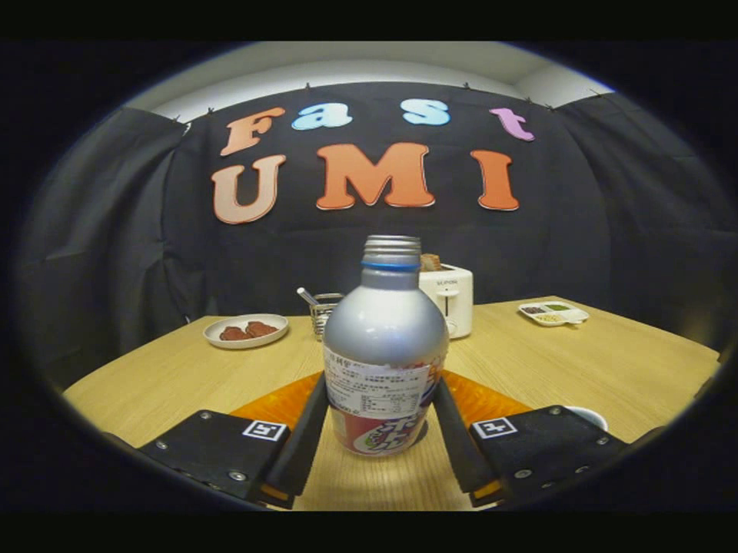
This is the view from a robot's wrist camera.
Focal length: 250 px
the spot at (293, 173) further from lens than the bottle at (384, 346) Yes.
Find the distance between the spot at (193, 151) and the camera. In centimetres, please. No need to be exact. 74 cm.
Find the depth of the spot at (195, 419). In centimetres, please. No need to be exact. 6 cm.
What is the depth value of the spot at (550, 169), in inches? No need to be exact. 26 in.
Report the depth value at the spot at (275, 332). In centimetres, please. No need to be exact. 51 cm.
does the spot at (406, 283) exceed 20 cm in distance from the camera No.
